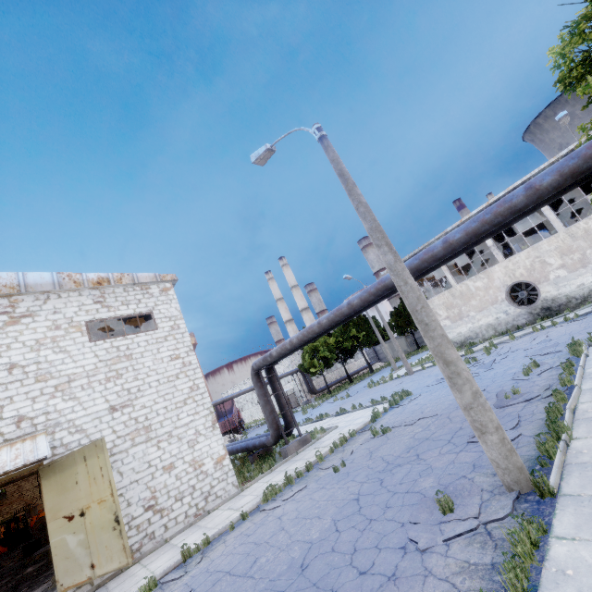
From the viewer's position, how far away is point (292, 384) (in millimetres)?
46688

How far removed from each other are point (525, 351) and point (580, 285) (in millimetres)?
10211

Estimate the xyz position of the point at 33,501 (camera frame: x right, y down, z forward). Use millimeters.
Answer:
(-40725, 31963, 45969)

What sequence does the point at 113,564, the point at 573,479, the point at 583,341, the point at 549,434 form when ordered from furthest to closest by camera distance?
the point at 583,341 → the point at 113,564 → the point at 549,434 → the point at 573,479

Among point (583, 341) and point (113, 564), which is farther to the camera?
point (583, 341)

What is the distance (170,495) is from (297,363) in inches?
1404

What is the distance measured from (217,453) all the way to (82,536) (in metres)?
5.37

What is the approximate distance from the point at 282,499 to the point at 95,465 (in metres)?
6.35

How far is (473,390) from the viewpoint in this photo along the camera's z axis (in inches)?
222

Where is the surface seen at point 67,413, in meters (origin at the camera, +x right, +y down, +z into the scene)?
(-8.79, 4.51, 11.41)

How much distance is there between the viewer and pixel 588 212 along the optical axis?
126 ft

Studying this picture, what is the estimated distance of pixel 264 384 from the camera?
54.5 ft

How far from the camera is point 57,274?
43.2 feet

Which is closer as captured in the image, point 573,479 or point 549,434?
point 573,479

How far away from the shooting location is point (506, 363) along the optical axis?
49.2 feet

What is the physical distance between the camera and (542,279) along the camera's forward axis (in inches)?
875

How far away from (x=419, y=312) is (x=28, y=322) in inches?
578

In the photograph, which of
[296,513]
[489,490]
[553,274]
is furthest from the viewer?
[553,274]

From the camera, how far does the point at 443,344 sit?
19.5 ft

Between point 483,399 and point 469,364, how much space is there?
14.8m

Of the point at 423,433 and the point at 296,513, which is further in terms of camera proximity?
the point at 423,433

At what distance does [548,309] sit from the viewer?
2219 centimetres

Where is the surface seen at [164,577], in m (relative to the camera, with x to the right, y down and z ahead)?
(-3.53, 7.54, 7.93)
